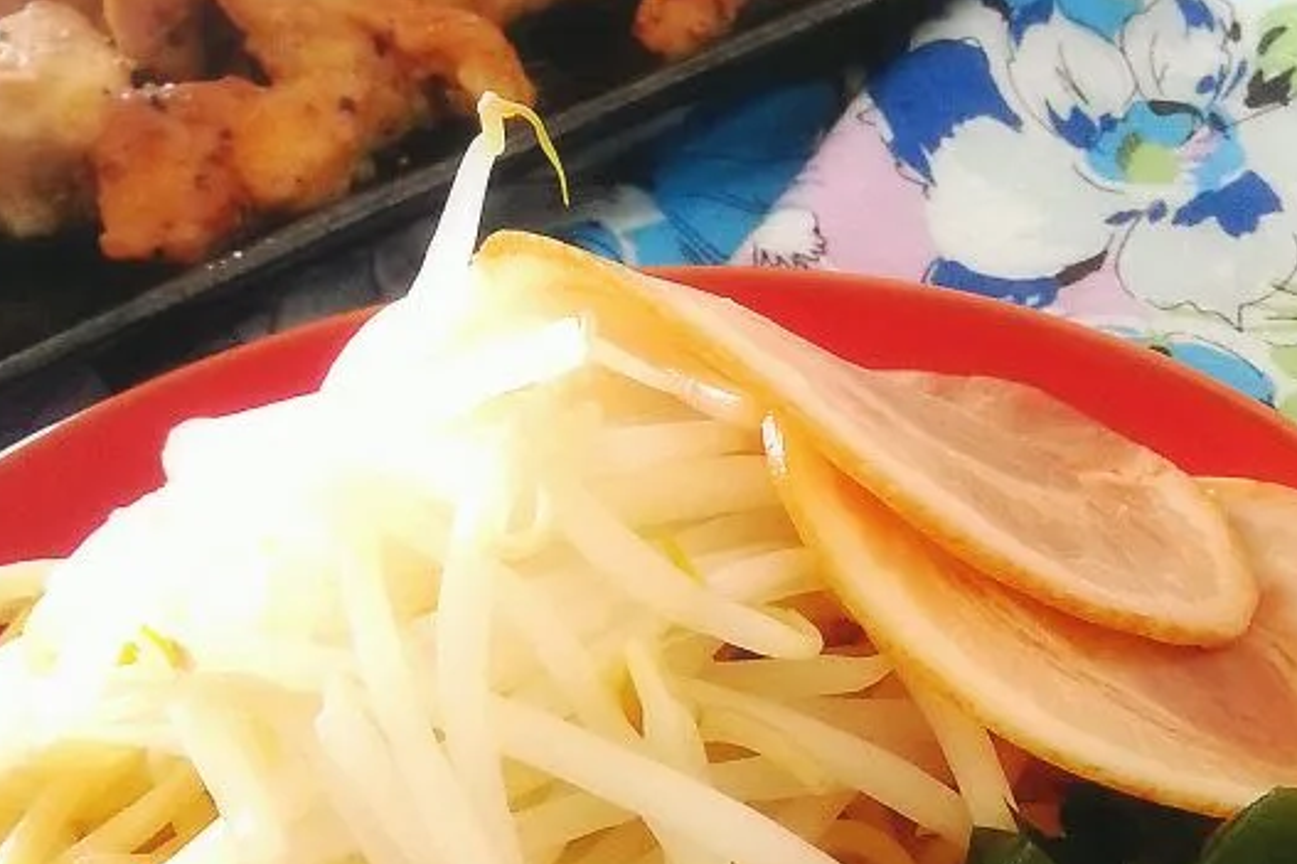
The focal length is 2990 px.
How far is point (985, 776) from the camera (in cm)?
25.5
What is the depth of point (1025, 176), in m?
0.373
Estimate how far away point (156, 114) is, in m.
0.354
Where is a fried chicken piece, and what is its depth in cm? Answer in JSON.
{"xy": [301, 102], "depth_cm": 35.9}
